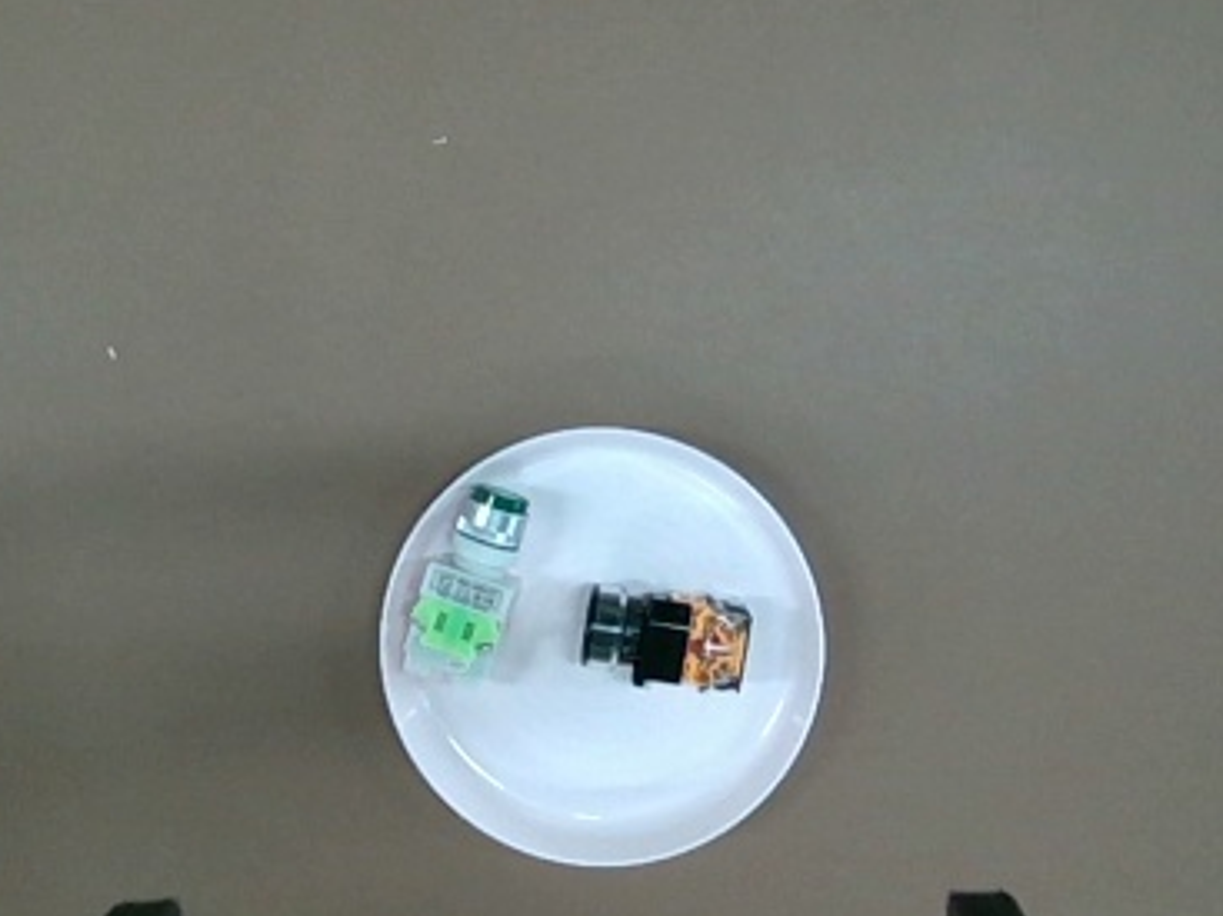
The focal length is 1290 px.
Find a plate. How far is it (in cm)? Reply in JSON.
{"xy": [581, 764], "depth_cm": 55.1}
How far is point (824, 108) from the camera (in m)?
0.530
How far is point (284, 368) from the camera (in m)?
0.544
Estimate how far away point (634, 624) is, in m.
0.524
